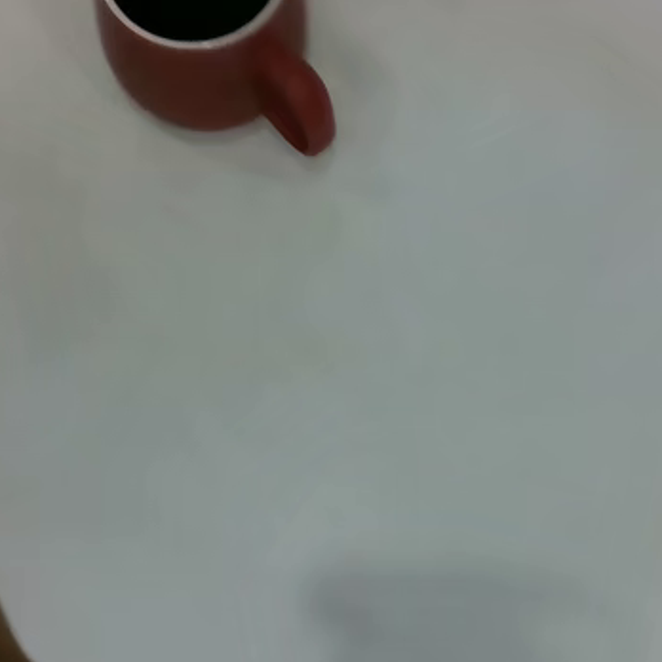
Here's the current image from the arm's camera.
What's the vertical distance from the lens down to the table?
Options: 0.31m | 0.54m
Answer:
0.54m
